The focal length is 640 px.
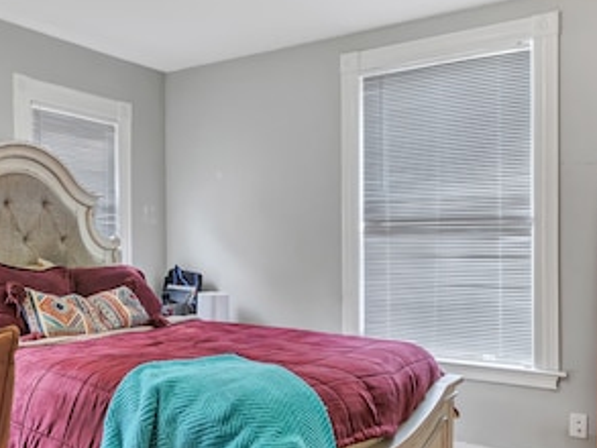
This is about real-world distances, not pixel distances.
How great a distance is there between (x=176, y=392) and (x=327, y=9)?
2.55 m

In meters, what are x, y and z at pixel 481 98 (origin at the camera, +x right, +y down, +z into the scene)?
(0.95, -0.66, 3.79)

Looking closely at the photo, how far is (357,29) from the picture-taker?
13.2 feet

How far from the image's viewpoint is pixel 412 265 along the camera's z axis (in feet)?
12.9

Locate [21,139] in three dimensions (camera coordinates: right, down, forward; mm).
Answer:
(-1612, -499, 3542)

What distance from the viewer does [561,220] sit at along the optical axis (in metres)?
3.58

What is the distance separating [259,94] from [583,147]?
1921mm

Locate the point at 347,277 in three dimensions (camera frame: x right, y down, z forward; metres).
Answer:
(0.28, 0.34, 4.05)

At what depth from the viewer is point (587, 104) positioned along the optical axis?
11.7 ft

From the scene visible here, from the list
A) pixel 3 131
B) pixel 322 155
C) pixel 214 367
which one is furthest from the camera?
pixel 322 155

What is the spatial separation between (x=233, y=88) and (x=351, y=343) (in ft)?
7.54

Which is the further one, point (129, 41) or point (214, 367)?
point (129, 41)

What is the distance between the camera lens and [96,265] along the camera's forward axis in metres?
3.75

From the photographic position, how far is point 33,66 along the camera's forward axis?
3665 mm

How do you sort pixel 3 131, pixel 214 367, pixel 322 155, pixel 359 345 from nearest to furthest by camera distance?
pixel 214 367 → pixel 359 345 → pixel 3 131 → pixel 322 155

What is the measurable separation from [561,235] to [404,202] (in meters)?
0.82

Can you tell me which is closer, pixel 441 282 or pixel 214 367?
pixel 214 367

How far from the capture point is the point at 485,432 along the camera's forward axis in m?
3.69

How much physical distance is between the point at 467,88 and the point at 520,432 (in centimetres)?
188

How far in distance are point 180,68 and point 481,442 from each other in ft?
10.3

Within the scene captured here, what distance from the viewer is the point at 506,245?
12.1 ft

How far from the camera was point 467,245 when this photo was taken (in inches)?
149
